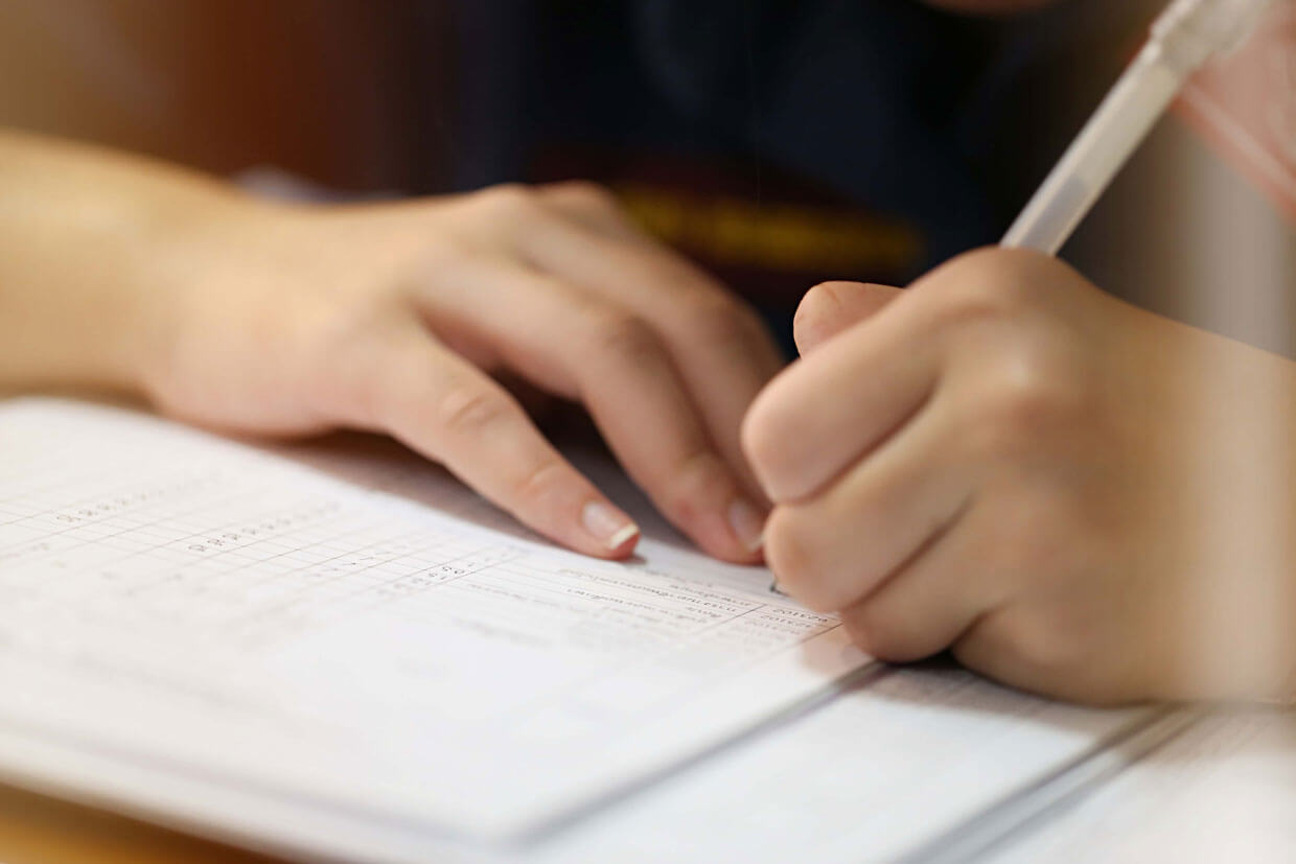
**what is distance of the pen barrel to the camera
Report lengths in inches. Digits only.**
13.3

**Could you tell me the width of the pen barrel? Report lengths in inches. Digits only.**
0.4

